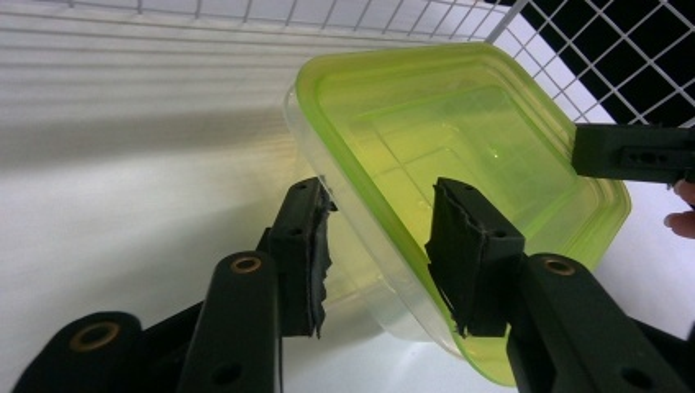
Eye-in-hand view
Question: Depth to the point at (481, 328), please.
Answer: 74mm

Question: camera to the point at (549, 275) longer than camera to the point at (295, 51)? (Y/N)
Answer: N

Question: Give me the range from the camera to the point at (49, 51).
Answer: 137mm

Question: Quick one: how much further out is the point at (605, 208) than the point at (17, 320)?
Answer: 80mm

